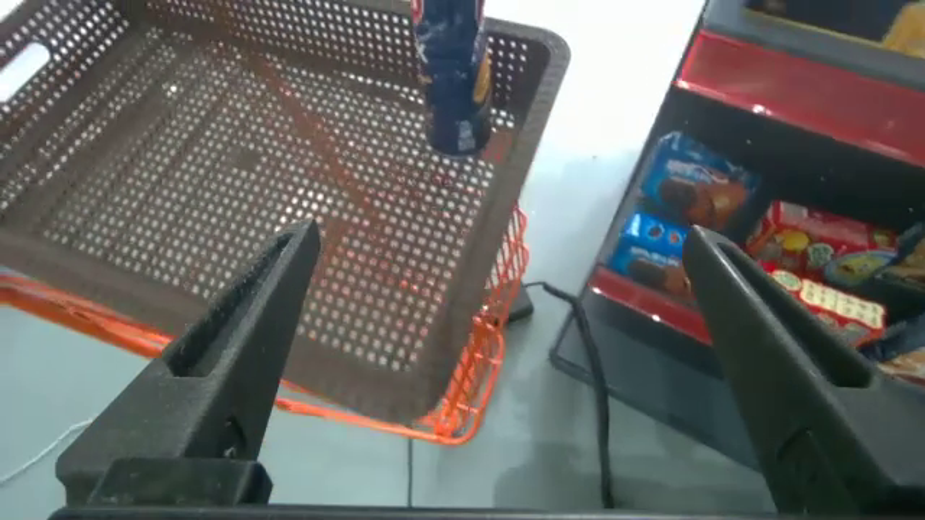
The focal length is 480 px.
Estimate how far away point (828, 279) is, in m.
0.663
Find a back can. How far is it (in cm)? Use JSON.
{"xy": [451, 38], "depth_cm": 33.8}
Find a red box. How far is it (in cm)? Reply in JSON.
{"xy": [820, 244], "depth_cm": 62.8}
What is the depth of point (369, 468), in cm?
105.2
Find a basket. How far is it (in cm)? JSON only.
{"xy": [213, 122], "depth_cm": 48.9}
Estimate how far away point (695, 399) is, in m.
1.022
